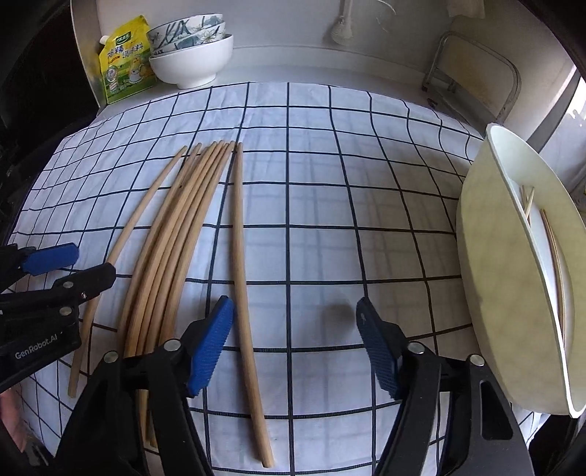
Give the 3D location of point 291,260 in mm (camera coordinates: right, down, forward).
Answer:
(-2, 6, 138)

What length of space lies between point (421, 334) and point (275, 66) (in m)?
0.447

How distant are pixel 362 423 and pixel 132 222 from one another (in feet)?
0.683

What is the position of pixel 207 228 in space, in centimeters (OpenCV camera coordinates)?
(-5.9, -1.4, 14.5)

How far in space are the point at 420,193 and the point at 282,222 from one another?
0.126m

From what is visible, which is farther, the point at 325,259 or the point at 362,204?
the point at 362,204

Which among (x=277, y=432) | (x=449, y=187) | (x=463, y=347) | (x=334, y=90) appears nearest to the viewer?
(x=277, y=432)

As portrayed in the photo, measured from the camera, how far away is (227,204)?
0.155 m

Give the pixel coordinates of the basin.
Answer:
[487, 293]

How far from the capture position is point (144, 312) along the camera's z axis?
10.9 centimetres

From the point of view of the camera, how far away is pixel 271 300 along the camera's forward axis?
0.126 m

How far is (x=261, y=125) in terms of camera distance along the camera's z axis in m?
0.201

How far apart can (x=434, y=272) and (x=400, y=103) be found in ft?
0.673

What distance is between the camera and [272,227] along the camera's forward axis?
0.148 m

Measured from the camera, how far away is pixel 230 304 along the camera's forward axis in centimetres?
11.0

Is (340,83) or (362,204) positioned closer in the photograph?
(362,204)

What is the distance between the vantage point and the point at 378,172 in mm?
180

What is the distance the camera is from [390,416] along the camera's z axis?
9.6 centimetres
